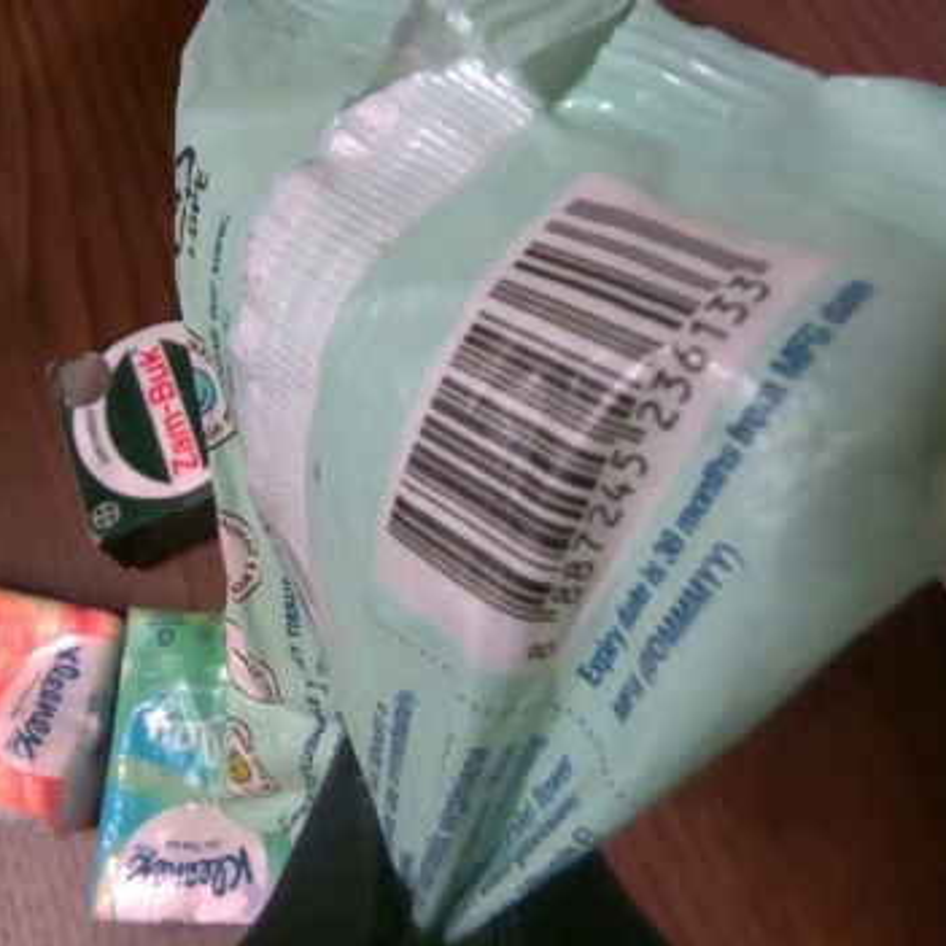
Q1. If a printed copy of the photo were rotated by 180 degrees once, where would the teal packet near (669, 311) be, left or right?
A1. Left.

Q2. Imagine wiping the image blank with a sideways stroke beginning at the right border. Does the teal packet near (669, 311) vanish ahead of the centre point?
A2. Yes.

